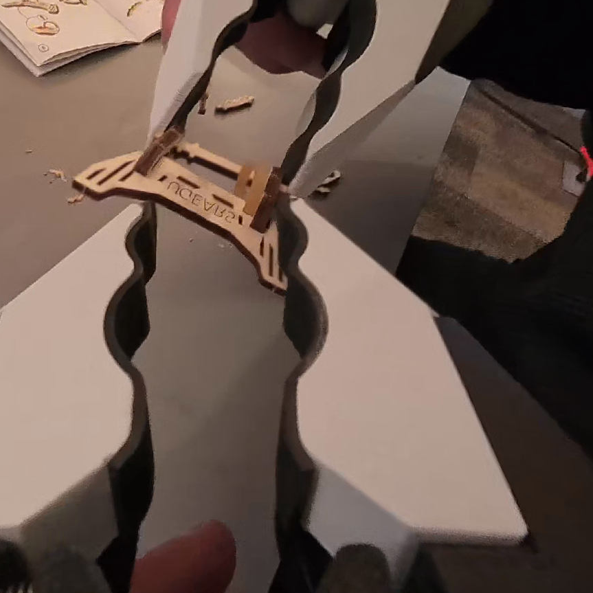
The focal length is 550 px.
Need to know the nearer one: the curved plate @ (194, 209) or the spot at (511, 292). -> curved plate @ (194, 209)
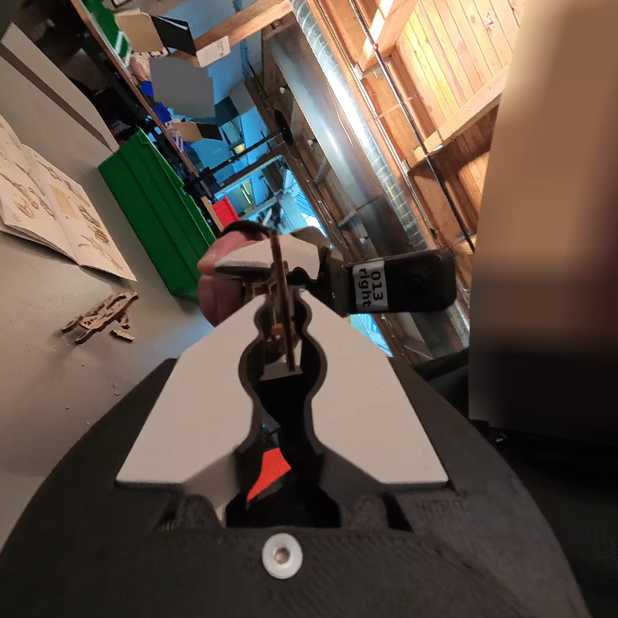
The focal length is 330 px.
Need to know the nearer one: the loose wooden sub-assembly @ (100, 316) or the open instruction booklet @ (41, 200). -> loose wooden sub-assembly
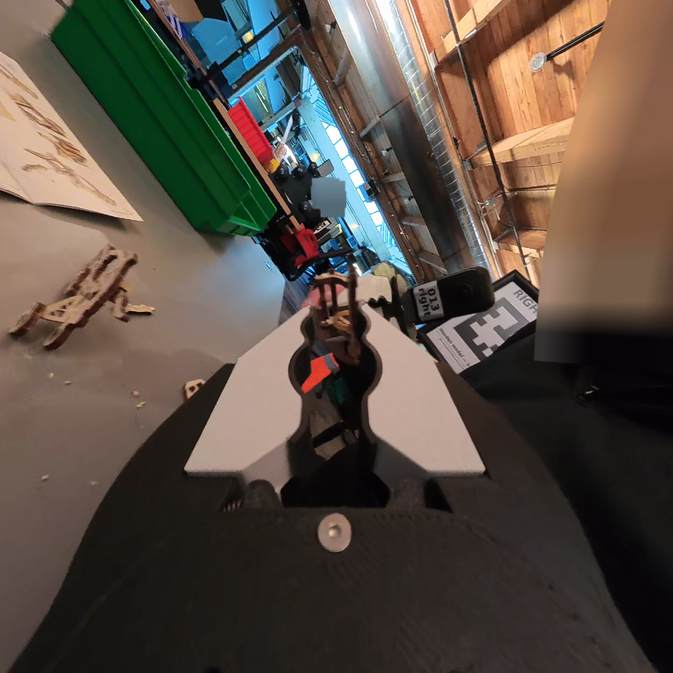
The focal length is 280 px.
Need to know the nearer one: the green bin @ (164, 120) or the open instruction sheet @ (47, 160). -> open instruction sheet
